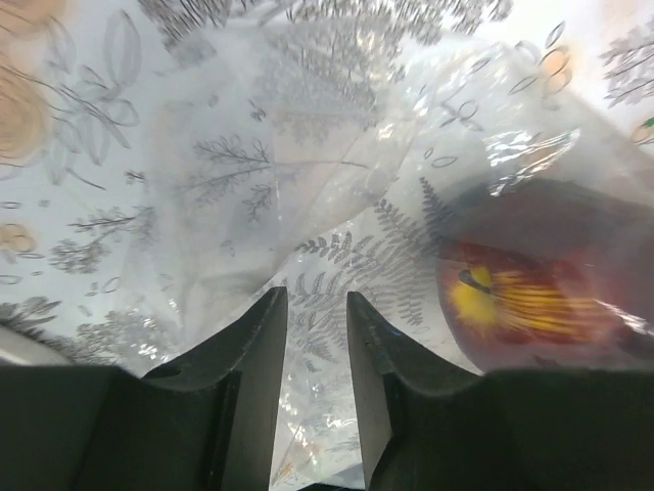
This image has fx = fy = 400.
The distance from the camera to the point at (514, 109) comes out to 0.146 m.
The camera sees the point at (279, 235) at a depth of 0.167 m.
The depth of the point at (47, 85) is 0.118 m.
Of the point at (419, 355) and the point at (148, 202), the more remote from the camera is the point at (148, 202).
